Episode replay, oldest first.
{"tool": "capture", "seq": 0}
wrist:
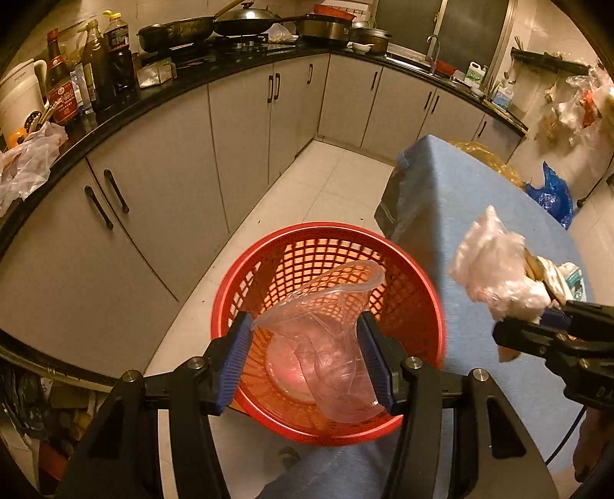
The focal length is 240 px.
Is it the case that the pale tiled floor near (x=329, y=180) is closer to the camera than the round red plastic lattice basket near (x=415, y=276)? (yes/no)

no

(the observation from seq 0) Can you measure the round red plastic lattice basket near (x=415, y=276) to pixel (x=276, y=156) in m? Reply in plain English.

Best guess: 1.16m.

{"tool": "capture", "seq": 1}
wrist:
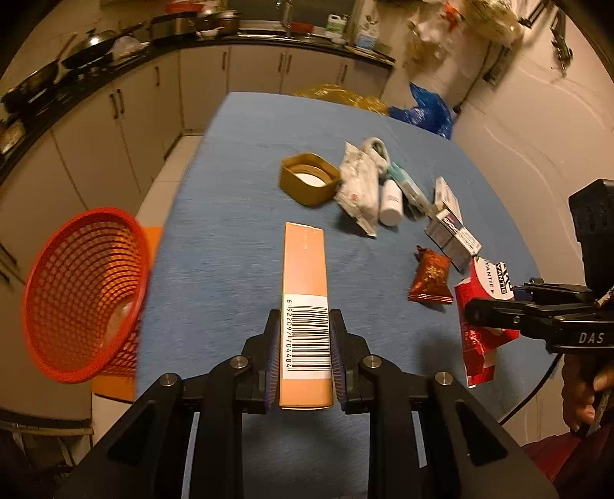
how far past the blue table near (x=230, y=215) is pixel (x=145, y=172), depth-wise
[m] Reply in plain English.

About 0.81m.

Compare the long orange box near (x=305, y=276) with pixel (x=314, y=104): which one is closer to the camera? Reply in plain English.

I'd say the long orange box near (x=305, y=276).

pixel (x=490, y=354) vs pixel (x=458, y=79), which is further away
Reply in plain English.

I'd go with pixel (x=458, y=79).

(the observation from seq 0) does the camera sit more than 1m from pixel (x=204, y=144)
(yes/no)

no

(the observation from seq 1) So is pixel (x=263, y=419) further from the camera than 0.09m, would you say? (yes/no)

yes

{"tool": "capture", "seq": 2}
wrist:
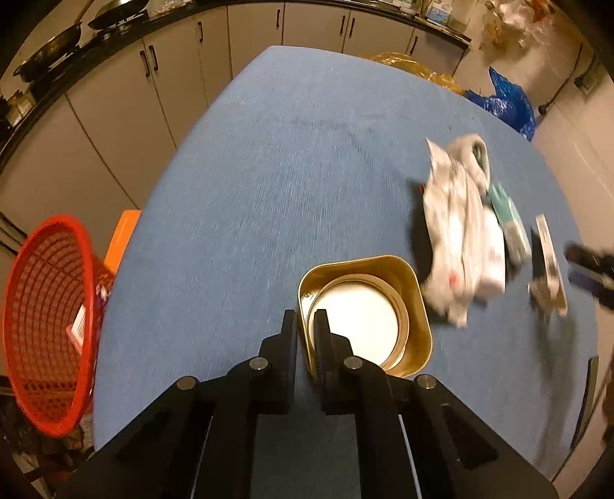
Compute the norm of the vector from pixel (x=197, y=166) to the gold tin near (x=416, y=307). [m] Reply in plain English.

It comes to 0.19m.

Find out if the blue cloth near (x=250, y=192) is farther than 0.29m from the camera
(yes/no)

no

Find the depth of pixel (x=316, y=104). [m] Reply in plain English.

0.22m.

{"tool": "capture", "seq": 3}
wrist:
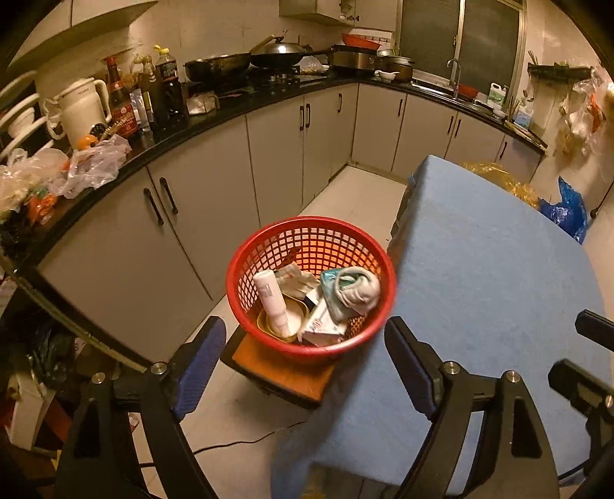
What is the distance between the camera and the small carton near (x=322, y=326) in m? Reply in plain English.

I'd estimate 0.31m.

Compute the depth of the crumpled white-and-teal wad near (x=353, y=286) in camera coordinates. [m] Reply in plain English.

Somewhere near 0.30m.

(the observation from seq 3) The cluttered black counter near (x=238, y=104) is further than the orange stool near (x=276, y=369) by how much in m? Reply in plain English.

It's 0.28m deeper.

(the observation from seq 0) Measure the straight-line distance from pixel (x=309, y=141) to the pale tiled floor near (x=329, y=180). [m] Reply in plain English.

Around 0.47m.

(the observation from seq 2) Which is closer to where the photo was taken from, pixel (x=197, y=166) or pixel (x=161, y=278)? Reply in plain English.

Pixel (x=161, y=278), by the look of it.

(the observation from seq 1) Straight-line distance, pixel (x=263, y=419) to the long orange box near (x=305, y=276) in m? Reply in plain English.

Estimated: 0.12m.

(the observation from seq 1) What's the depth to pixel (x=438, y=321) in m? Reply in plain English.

0.23m or so.

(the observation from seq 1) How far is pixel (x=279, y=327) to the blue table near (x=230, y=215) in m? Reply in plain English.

0.18m

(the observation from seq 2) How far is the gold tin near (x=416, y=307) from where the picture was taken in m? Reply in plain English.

Its depth is about 0.12m.

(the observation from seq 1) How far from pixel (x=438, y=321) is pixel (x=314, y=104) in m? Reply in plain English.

I get 0.52m.

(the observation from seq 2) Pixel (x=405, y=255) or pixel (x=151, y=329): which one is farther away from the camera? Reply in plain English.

Pixel (x=405, y=255), I'd say.

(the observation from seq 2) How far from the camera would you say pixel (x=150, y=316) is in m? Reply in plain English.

I'd say 0.12m.

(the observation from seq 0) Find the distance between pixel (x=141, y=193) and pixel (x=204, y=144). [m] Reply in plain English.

Approximately 0.26m.

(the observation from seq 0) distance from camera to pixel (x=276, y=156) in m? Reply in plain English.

The depth is 1.20m.

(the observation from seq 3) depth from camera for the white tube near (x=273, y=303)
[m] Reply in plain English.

I'd estimate 0.31m.

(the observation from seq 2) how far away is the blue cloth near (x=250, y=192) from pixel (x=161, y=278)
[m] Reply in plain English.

Around 0.09m.

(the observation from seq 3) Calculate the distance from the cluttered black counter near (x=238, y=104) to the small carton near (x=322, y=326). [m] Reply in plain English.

Approximately 0.73m.

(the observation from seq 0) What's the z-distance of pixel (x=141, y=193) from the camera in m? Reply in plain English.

0.47m or so.

